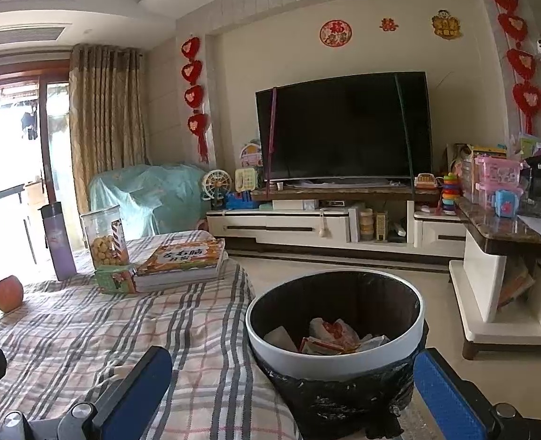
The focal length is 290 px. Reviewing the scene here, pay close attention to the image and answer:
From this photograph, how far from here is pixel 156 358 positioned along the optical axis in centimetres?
8.8

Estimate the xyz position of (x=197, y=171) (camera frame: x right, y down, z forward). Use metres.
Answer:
(-0.591, -0.399, 2.288)

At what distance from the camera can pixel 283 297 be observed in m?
0.36

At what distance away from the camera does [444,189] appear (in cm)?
138.9

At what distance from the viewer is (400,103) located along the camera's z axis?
4.912ft

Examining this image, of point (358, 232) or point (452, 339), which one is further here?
point (358, 232)

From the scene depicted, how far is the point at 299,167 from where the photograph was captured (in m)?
1.92

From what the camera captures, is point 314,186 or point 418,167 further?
point 314,186

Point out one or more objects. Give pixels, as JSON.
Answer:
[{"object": "trash bin", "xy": [334, 342]}]

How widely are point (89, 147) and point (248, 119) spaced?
1.42 metres

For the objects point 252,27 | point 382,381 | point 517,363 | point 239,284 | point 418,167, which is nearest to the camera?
point 382,381

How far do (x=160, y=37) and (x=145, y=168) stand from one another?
1.39 metres

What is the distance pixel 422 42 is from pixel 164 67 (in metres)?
2.28

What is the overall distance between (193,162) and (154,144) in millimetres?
635

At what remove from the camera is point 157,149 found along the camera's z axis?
9.016ft

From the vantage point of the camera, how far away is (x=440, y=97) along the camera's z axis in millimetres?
1528

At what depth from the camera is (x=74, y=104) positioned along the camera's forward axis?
1.97 m

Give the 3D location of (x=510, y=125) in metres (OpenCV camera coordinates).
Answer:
(1.411, -0.649, 1.250)
